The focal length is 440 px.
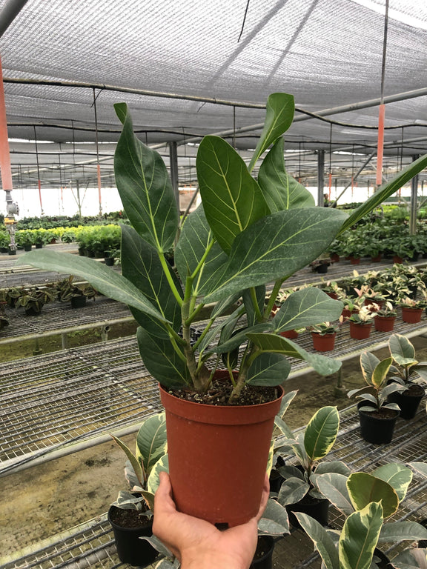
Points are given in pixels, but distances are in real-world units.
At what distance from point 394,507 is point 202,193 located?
0.88 meters

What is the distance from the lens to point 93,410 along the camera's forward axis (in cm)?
181

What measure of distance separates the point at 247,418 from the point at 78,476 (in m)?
1.91

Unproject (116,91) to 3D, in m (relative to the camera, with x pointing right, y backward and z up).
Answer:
(-0.69, -3.11, 1.36)

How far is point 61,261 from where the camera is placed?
47 cm

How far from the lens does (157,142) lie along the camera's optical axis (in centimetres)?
632

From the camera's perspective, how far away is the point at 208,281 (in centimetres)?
64

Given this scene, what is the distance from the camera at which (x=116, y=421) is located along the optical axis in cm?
160

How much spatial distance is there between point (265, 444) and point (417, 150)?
9.00m

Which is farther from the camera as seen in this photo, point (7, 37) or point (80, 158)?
point (80, 158)

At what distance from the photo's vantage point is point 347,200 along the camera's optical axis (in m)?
29.0

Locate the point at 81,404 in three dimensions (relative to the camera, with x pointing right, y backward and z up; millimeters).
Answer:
(-561, -1881, -513)

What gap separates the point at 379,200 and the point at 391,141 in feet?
24.3

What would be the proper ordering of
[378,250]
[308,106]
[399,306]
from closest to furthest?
1. [399,306]
2. [308,106]
3. [378,250]

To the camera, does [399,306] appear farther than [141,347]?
Yes

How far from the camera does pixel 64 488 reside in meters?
2.08

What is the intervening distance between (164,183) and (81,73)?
8.54 feet

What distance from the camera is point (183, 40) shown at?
2400mm

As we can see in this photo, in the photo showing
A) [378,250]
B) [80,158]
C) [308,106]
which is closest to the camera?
[308,106]

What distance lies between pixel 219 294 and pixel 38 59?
2.57 m

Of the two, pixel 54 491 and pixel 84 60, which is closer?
pixel 54 491

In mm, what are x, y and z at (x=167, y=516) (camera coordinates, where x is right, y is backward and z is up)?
(-69, -659, -346)

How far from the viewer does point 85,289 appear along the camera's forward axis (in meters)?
3.79
